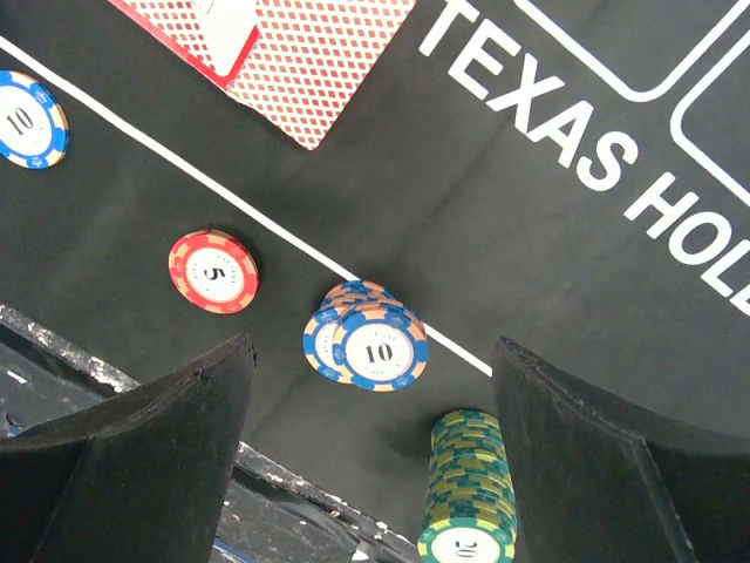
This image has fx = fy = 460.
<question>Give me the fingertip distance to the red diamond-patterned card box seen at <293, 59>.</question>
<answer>10.1 centimetres.</answer>
